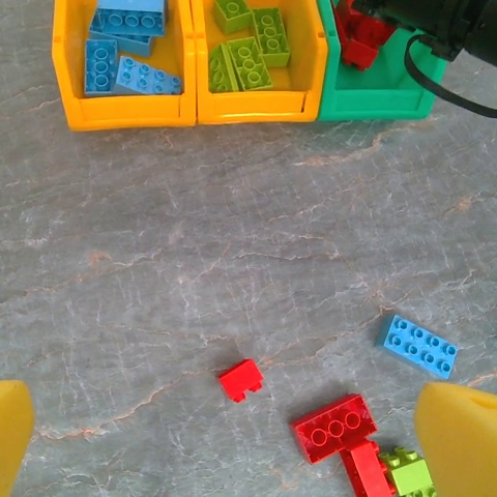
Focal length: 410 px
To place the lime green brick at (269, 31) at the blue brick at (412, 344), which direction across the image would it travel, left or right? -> Right.
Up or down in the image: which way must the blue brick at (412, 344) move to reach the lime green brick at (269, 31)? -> Up.
